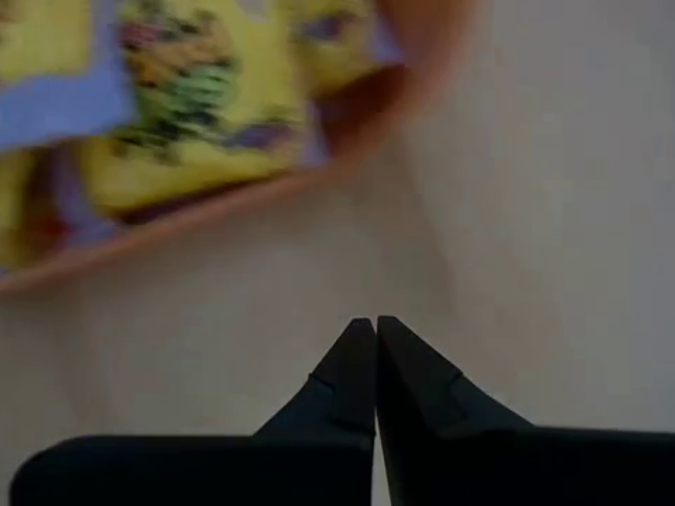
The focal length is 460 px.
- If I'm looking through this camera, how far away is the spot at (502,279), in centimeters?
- Approximately 15.6 centimeters.
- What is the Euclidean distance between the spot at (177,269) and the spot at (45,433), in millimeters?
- Approximately 77 millimeters.
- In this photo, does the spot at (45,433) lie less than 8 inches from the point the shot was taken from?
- Yes.
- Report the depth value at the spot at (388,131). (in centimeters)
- Approximately 15.9 centimeters.
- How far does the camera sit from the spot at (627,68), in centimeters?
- Approximately 15.8 centimeters.
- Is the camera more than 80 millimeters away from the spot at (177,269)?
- Yes.
